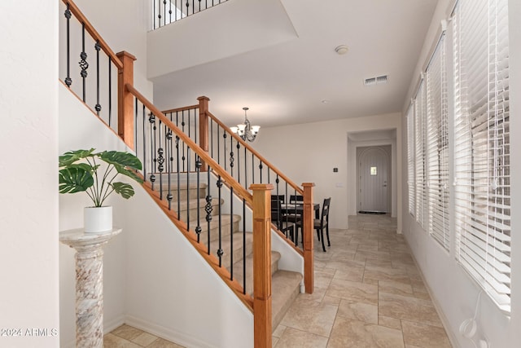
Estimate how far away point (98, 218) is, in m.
1.497
